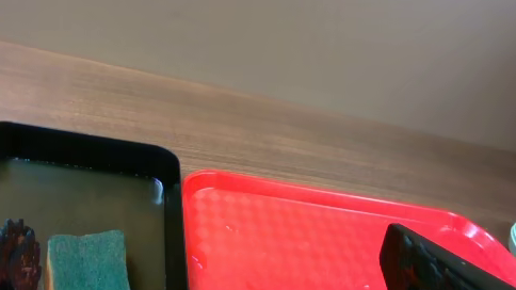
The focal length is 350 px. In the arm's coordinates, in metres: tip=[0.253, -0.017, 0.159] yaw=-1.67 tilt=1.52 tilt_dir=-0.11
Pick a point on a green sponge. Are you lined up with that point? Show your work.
Green sponge: at (86, 270)
Going straight down, the gripper lands: below the image
Error right in the image ≈ -0.044 m
Error up in the image ≈ 0.085 m
Image right, in the arm's axes = (cos(yaw), sin(yaw)) = (cos(-1.67), sin(-1.67)) = (-0.099, -0.995)
Image up, in the arm's axes = (-sin(yaw), cos(yaw)) = (0.995, -0.099)
Move = error right · image right + error up · image up = -0.044 · (-0.099, -0.995) + 0.085 · (0.995, -0.099) = (0.089, 0.035) m
Goal = tip + move = (0.253, -0.017) + (0.089, 0.035) = (0.342, 0.018) m
Length of the move = √(0.089² + 0.035²) = 0.096 m
Lined up (within 0.02 m)? 0.096 ≥ 0.02, so no
